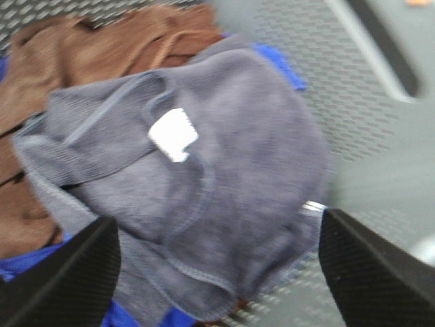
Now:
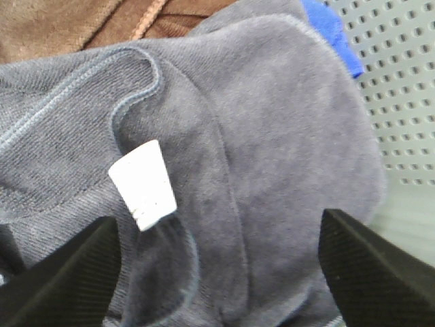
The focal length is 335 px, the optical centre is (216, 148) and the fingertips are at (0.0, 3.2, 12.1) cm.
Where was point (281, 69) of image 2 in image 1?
[245, 82]
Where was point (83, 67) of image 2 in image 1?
[125, 85]
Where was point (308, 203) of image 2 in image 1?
[278, 170]
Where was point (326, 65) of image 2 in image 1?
[274, 77]
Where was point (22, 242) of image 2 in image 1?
[93, 195]
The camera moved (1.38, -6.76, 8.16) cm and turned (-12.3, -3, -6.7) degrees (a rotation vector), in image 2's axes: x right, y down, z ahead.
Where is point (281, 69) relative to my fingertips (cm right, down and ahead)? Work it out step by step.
Match in image 1: (245, 82)
Lens distortion: small
With the camera's turn undone = (245, 82) rotated by (12.3, 3, 6.7) degrees = (278, 7)
Shift in y = 7 − 69 = -62 px
Pixels from centre = 7 − 148 = -141 px
Depth = (focal length × move down − pixels from centre × move ahead) ÷ shift = (335 × (-6.76) − (-141) × 8.16) ÷ (-62) = (-2264.6 − (-1150.56)) ÷ (-62) = -1114.04 ÷ (-62) = 18.0 cm
Right of the camera = (x − centre x) × depth ÷ focal length = (281 − 216) × 18.0 ÷ 335 = 3.5 cm
Down from the camera = (y − centre y) × depth ÷ focal length = (69 − 148) × 18.0 ÷ 335 = -4.2 cm
Offset = (right, down, depth) − fingertips = (3.5, -4.2, 18.0) − (0.0, 3.2, 12.1) = (3.5, -7.4, 5.9) cm
Would closing now pinch that exact spot? no
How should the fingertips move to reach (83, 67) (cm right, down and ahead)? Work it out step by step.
Match in image 1: (125, 85)
Lens distortion: small
With the camera's turn undone = (125, 85) rotated by (12.3, 3, 6.7) degrees = (151, -2)
Shift in y = -2 − 67 = -69 px
Pixels from centre = -2 − 148 = -150 px
Depth = (focal length × move down − pixels from centre × move ahead) ÷ shift = (335 × (-6.76) − (-150) × 8.16) ÷ (-69) = (-2264.6 − (-1224)) ÷ (-69) = -1040.6 ÷ (-69) = 15.1 cm
Right of the camera = (x − centre x) × depth ÷ focal length = (83 − 216) × 15.1 ÷ 335 = -6.0 cm
Down from the camera = (y − centre y) × depth ÷ focal length = (67 − 148) × 15.1 ÷ 335 = -3.7 cm
Offset = (right, down, depth) − fingertips = (-6.0, -3.7, 15.1) − (0.0, 3.2, 12.1) = (-6.0, -6.9, 3.0) cm
Would closing now pinch that exact spot? no
